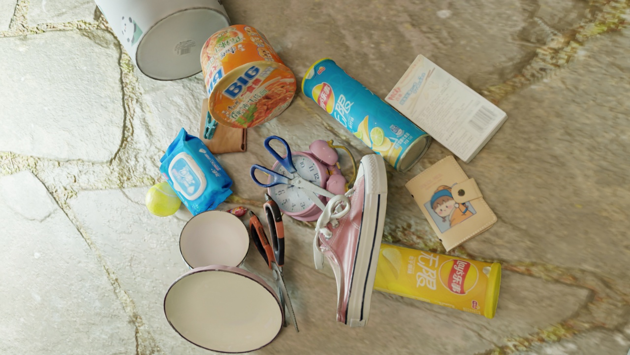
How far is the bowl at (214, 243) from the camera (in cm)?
77.9
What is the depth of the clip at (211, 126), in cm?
83.5
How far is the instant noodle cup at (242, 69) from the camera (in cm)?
75.9
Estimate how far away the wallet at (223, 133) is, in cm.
84.4
